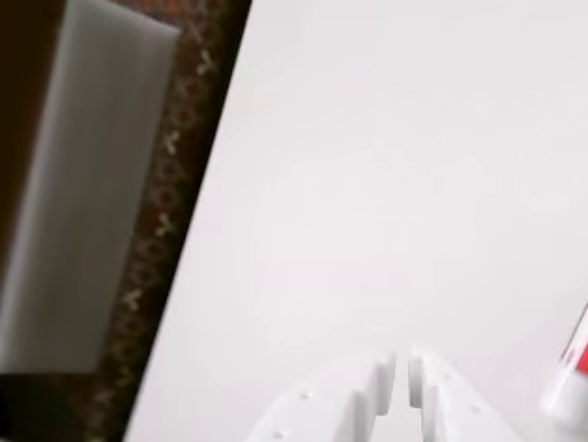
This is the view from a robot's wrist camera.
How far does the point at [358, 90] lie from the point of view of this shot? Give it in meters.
around 0.334 meters

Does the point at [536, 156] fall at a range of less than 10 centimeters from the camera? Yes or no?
no

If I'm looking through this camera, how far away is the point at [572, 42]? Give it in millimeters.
around 246 millimeters

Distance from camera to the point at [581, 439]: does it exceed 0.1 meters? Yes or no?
yes

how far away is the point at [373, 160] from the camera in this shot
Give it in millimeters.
around 324 millimeters

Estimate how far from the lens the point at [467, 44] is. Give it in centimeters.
around 28.4 centimeters

